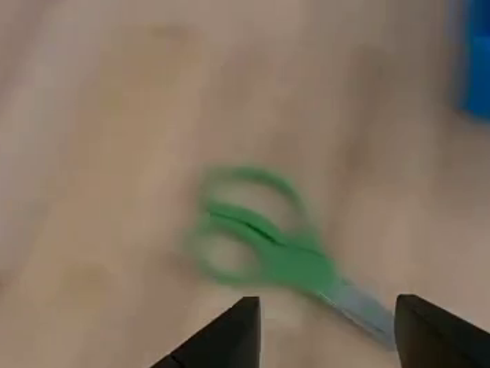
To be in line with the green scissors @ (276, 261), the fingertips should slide 0.019 m to the left.
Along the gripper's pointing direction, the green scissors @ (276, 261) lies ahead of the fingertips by 0.085 m.
